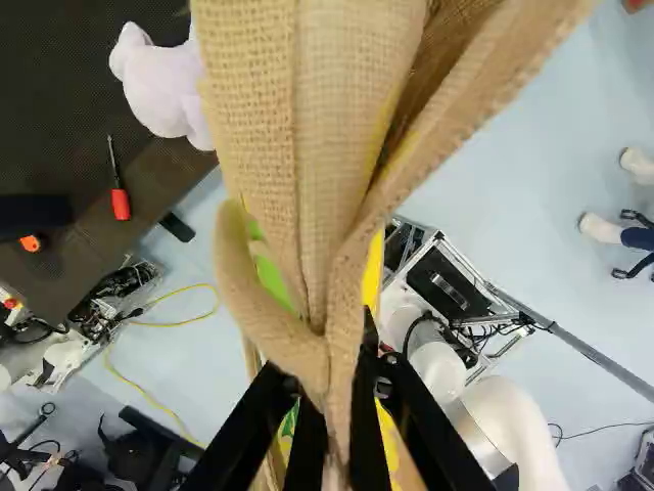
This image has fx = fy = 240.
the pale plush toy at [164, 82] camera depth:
317 millimetres
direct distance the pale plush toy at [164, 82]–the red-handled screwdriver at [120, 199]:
310 millimetres
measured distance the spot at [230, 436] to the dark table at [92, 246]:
686 millimetres
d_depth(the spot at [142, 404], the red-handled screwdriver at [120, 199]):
925 millimetres
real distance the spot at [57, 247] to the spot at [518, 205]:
1770 millimetres
